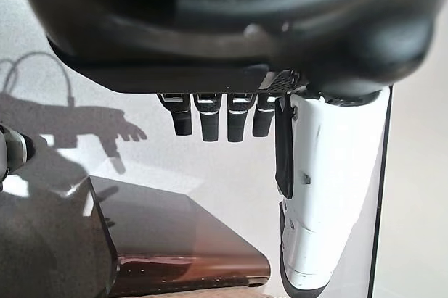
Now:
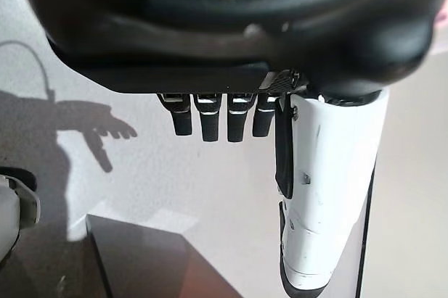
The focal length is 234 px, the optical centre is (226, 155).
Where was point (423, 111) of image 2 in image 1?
[439, 61]
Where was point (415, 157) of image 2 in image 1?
[431, 111]
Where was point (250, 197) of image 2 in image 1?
[255, 159]
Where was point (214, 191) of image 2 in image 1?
[217, 152]
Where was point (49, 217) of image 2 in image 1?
[53, 179]
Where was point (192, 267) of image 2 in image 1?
[194, 218]
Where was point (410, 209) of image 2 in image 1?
[427, 165]
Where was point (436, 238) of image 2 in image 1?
out of view
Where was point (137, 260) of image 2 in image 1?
[138, 209]
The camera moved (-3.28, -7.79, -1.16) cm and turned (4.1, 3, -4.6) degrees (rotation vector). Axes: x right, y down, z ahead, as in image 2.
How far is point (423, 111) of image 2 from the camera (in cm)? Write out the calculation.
Match in image 1: (439, 61)
Lens distortion: small
With the camera's turn undone = (439, 61) rotated by (-4.1, -3, 4.6) degrees = (419, 99)
Shift in y = 99 - 111 = -12 px
Pixels from centre = 99 - 155 = -56 px
Depth = (focal length × move down - pixels from centre × move ahead) / shift = (234 × (-7.79) - (-56) × (-1.16)) / (-12) = (-1822.86 - 64.96) / (-12) = -1887.82 / (-12) = 157.3 cm
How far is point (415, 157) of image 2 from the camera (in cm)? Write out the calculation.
Match in image 1: (431, 111)
Lens distortion: small
With the camera's turn undone = (431, 111) rotated by (-4.1, -3, 4.6) degrees = (411, 145)
Shift in y = 145 - 157 = -12 px
Pixels from centre = 145 - 155 = -10 px
Depth = (focal length × move down - pixels from centre × move ahead) / shift = (234 × (-7.79) - (-10) × (-1.16)) / (-12) = (-1822.86 - 11.6) / (-12) = -1834.46 / (-12) = 152.9 cm
